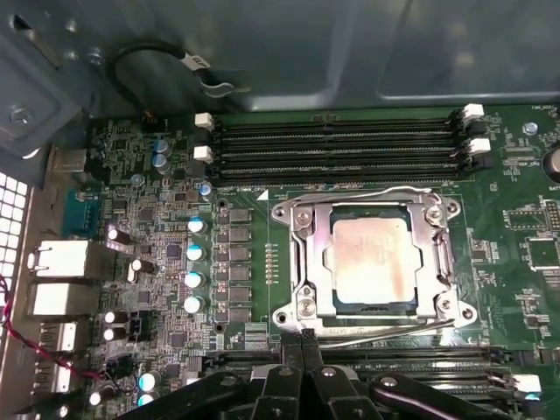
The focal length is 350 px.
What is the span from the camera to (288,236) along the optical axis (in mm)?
187

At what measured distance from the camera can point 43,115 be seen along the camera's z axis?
0.14 m

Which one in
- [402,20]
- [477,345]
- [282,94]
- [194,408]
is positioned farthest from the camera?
[282,94]

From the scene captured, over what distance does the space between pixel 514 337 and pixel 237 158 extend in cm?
17.0

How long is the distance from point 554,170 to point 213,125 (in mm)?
188

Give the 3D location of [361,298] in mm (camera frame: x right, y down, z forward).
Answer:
(41, 42, 170)

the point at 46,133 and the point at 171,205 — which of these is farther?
the point at 171,205

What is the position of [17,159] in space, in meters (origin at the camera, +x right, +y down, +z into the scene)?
(-0.117, -0.024, 0.154)

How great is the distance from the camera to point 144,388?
16.3cm

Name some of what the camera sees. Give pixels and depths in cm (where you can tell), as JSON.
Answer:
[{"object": "thin wire locking lever", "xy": [406, 332]}, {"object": "cpu cover", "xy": [367, 207], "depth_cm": 18.7}]

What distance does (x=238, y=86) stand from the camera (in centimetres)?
19.1

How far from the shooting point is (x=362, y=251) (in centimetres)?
17.6

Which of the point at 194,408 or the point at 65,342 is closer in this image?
the point at 194,408

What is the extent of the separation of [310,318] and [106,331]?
9.9 cm

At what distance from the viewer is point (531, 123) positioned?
198mm

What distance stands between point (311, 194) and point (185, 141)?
0.08 metres

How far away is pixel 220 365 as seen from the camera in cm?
16.6

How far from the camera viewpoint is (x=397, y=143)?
0.642 feet
